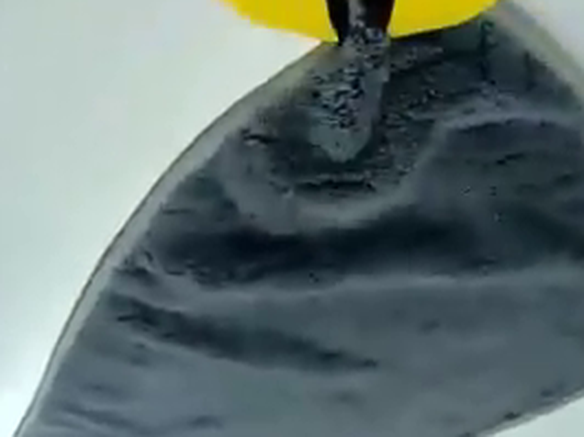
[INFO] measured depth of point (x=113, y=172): 16.1 cm
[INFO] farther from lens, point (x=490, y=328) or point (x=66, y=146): Point (x=490, y=328)
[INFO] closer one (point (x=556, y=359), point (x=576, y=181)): Point (x=576, y=181)
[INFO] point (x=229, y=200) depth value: 16.7 cm
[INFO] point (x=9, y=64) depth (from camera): 12.9 cm
